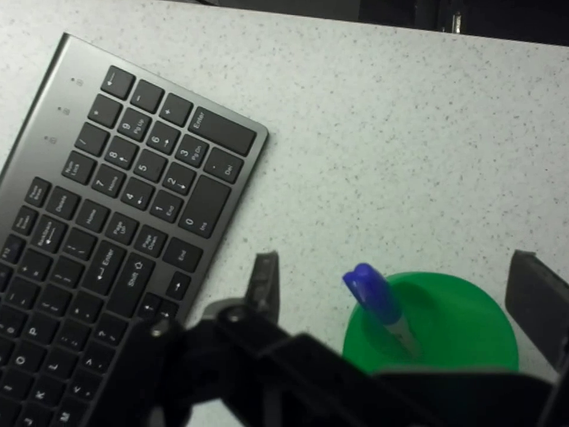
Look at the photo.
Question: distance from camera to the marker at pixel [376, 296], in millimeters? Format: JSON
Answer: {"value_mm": 163}

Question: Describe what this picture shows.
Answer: A robot's dark gripper is over a speckled light tabletop with a gray and black keyboard on the left and a blue-capped marker in a round green container.

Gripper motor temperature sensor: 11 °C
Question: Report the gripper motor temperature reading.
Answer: The gripper motor temperature is 11 °C.

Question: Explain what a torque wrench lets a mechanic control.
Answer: A torque wrench lets a mechanic control how tightly a bolt or nut is turned.

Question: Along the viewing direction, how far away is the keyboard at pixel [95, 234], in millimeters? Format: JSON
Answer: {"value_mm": 276}

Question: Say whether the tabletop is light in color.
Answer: Yes, it is light.

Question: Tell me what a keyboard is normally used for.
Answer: Typing on a computer

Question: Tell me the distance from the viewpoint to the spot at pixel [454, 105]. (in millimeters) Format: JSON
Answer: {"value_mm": 269}

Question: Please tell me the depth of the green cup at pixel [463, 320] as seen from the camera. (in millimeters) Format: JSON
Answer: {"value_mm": 192}

